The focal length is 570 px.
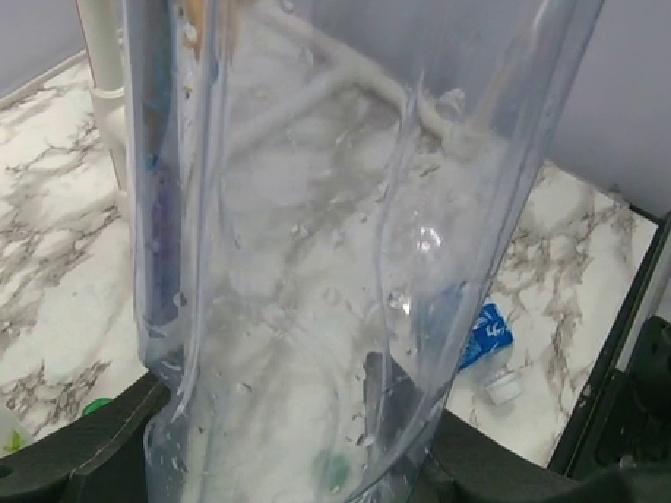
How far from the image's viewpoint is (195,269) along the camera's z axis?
83 mm

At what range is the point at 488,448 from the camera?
0.086 meters

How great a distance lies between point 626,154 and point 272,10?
80.7 cm

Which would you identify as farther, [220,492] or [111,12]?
[111,12]

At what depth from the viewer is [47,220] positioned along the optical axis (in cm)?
58.2

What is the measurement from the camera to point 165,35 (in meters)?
0.071

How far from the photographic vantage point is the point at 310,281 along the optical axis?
85 millimetres

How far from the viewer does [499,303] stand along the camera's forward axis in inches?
24.71

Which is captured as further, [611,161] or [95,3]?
[611,161]

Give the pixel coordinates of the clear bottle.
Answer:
[301, 301]

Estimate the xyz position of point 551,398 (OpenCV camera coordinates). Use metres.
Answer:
(0.215, 0.147, 0.571)

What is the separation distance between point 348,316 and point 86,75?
2.421ft

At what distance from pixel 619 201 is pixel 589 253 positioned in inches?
4.46

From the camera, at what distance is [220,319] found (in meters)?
0.087

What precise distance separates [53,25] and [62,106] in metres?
0.104

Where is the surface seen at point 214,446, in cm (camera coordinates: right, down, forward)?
(-2.1, 3.3, 9.4)

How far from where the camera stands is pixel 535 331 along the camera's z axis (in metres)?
0.616

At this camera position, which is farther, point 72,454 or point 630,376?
point 630,376
